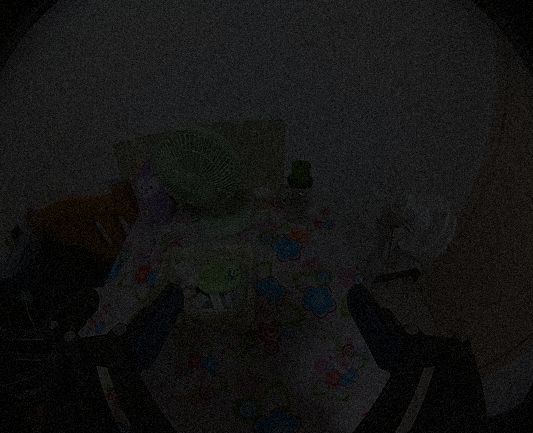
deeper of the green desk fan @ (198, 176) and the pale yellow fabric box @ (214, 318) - The green desk fan
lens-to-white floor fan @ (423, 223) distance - 58.6 centimetres
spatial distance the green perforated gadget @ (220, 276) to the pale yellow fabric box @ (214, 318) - 9.6 centimetres
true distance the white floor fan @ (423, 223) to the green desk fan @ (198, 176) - 74.7 centimetres
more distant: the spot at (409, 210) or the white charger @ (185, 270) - The spot at (409, 210)
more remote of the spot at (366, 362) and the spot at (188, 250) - The spot at (188, 250)
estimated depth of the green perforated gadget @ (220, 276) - 40.4 centimetres
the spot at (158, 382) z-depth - 28.3 centimetres
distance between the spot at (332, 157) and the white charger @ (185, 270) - 56.3 centimetres
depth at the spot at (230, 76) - 44.9 centimetres
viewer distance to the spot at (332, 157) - 63.7 centimetres
